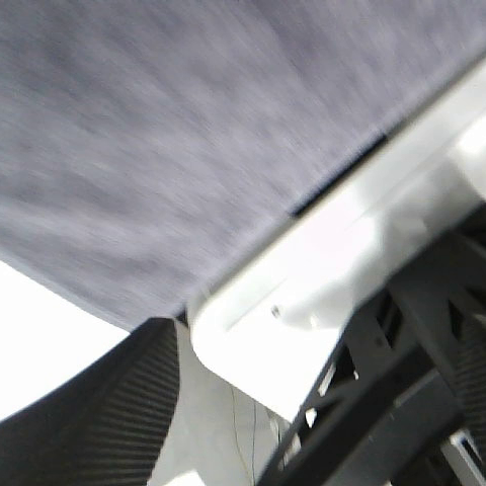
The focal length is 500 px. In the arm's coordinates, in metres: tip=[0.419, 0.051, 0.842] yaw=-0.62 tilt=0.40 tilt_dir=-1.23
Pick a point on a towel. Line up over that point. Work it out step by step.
Towel: pixel (199, 122)
Going straight down, the gripper lands at: (231, 161)
Offset right in the picture ≈ -0.011 m
Offset up in the picture ≈ 0.019 m
Picture right, in the arm's axes = (cos(yaw), sin(yaw)) = (cos(-0.62), sin(-0.62)) = (0.814, -0.581)
Picture up, in the arm's axes = (-sin(yaw), cos(yaw)) = (0.581, 0.814)
Move = offset right * picture right + offset up * picture up = -0.011 * (0.814, -0.581) + 0.019 * (0.581, 0.814) = (0.002, 0.022) m
Goal = tip + move = (0.419, 0.051) + (0.002, 0.022) = (0.421, 0.073) m
Distance to move = sqrt(0.002^2 + 0.022^2) = 0.022 m
Already lined up (within 0.02 m)? 0.022 >= 0.02, so no
